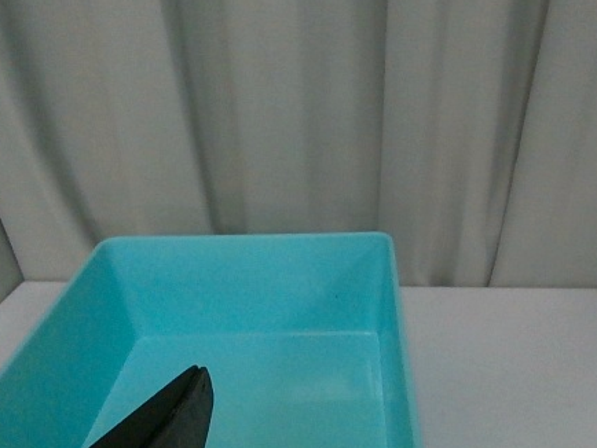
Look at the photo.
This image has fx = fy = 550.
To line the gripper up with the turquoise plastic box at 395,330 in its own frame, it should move 0.5 cm right and 16.2 cm down.
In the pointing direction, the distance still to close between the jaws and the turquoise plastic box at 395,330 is 22.1 cm.
